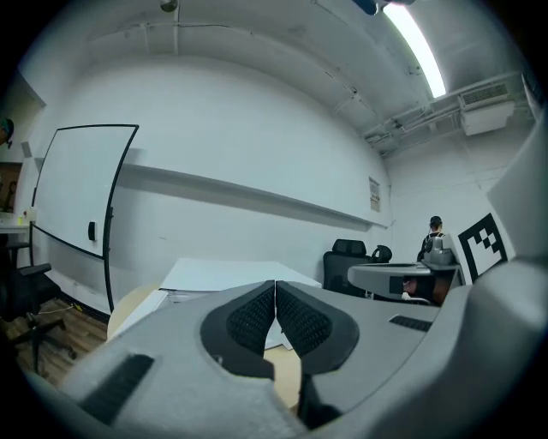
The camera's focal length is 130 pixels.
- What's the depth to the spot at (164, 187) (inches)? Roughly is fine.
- 33 inches
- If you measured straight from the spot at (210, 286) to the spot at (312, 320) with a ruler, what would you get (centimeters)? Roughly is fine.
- 29 centimeters
